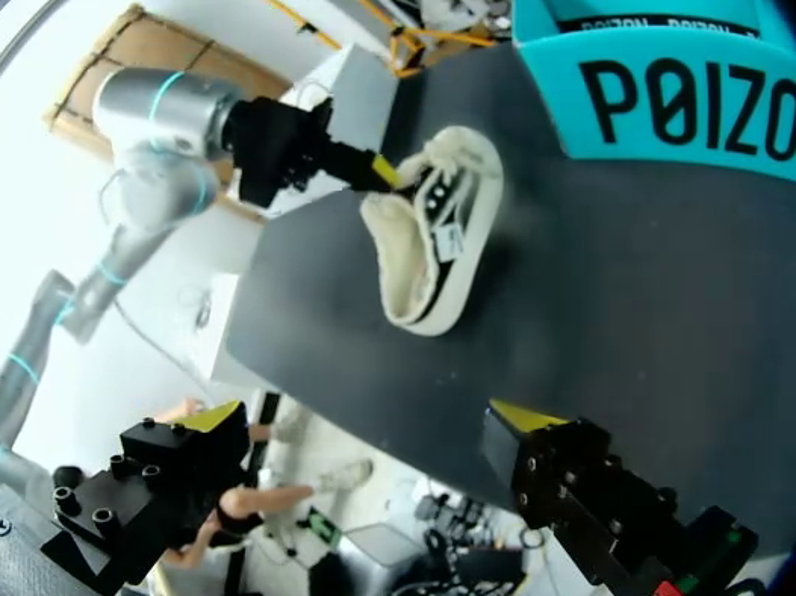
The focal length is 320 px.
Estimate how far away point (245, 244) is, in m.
1.595
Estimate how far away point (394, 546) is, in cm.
78.8
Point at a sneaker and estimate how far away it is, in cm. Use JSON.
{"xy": [429, 235], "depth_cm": 28.9}
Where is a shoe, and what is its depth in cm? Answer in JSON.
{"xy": [344, 480], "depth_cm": 118.5}
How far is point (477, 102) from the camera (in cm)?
40.7
